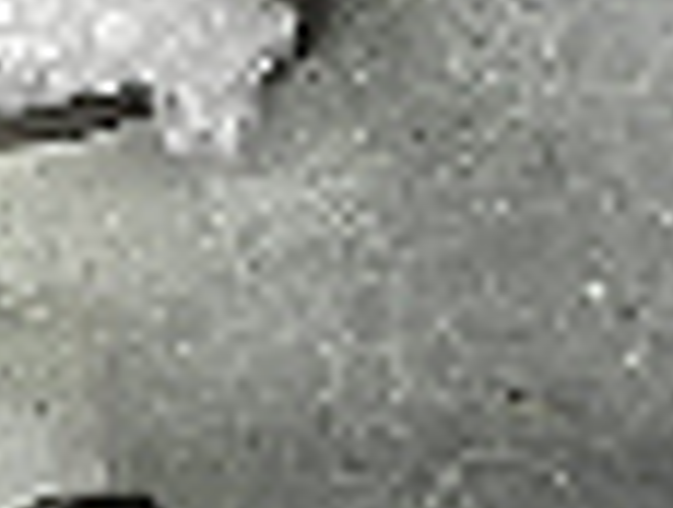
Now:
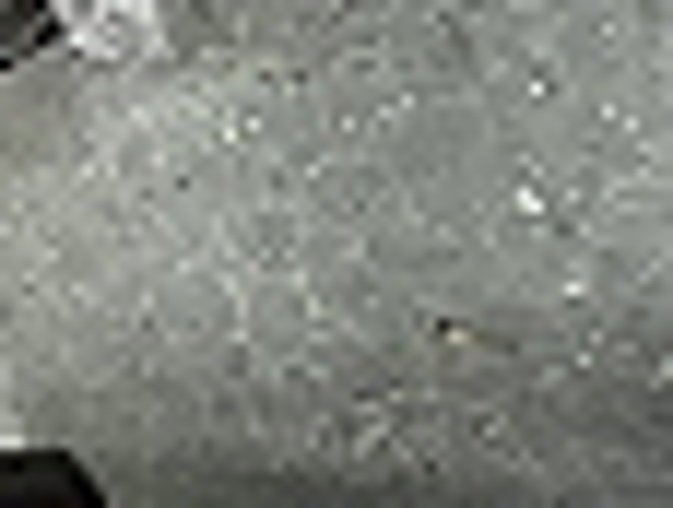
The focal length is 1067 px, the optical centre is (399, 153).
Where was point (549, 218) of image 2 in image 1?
[614, 307]
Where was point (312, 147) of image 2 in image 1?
[413, 237]
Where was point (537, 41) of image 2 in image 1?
[614, 163]
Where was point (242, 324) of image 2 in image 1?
[332, 386]
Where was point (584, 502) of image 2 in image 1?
out of view
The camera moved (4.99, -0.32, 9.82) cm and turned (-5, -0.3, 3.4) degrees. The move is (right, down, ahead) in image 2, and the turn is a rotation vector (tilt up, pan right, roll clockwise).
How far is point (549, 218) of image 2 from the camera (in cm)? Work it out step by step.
Same point in image 1: (614, 307)
Lens distortion: small
Without the rotation = (614, 307) rotated by (5, 0.3, -3.4) degrees = (624, 200)
Parallax in x = 624 − 549 = 75 px
Pixels from centre = 624 − 399 = 225 px
Depth = (focal length × move right − pixels from centre × move ahead) / parallax = (1067 × 4.99 − 225 × 9.82) / 75 = (5324.33 − 2209.5) / 75 = 3114.83 / 75 = 41.5 cm
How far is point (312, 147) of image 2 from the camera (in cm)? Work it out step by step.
Same point in image 1: (413, 237)
Lens distortion: small
Without the rotation = (413, 237) rotated by (5, 0.3, -3.4) degrees = (421, 143)
Parallax in x = 421 − 312 = 109 px
Pixels from centre = 421 − 399 = 22 px
Depth = (focal length × move right − pixels from centre × move ahead) / parallax = (1067 × 4.99 − 22 × 9.82) / 109 = (5324.33 − 216.04) / 109 = 5108.29 / 109 = 46.9 cm
